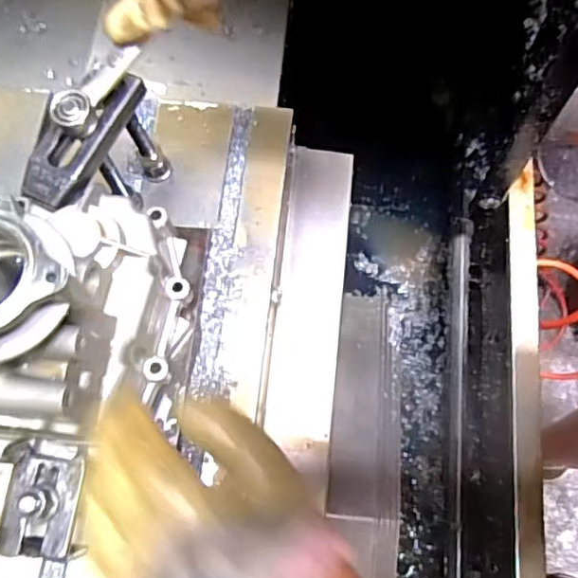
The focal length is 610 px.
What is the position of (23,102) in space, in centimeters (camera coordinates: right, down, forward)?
(-30.0, -21.0, 70.5)

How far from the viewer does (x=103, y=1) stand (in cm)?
80.7

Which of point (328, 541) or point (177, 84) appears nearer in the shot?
point (328, 541)

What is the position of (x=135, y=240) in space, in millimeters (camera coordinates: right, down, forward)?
(-129, -41, 519)

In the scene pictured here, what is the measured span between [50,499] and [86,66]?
0.537m

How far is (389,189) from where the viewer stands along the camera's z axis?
46.28 inches

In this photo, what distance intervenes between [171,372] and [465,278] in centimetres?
57.2

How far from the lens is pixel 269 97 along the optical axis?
84.0 cm

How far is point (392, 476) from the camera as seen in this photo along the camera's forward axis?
805 millimetres

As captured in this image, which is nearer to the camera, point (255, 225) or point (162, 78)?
point (255, 225)

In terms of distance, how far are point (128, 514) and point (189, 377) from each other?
27.8 cm

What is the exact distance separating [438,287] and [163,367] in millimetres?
648

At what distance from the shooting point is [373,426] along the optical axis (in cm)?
84.6

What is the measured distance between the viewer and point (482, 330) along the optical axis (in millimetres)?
936

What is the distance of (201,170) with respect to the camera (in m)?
0.677

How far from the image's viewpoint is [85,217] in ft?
1.635

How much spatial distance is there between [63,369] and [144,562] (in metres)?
0.174

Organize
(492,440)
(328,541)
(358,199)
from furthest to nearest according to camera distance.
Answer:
(358,199) > (492,440) > (328,541)

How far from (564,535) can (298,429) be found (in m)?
0.830

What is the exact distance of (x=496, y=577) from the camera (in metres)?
0.794

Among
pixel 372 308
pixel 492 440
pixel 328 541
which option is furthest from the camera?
pixel 372 308

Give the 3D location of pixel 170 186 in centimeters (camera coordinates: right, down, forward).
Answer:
(-12.8, -11.0, 66.5)

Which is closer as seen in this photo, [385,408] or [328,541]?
[328,541]
